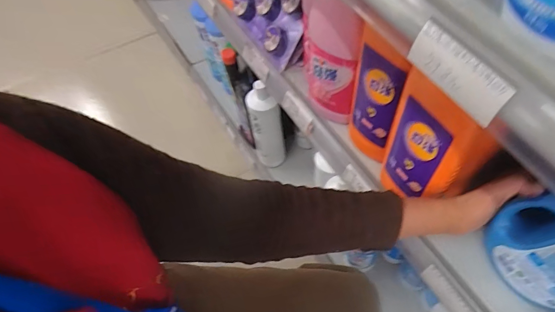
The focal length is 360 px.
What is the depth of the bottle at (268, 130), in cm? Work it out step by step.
Opposite edges: (257, 80), (276, 167)
True size: about 22.8 cm
Size in pixels = sqrt((276 - 257)^2 + (167 - 80)^2) = 89 px
Depth = focal length * true size / size in pixels = 360 * 22.8 / 89 = 92.2 cm
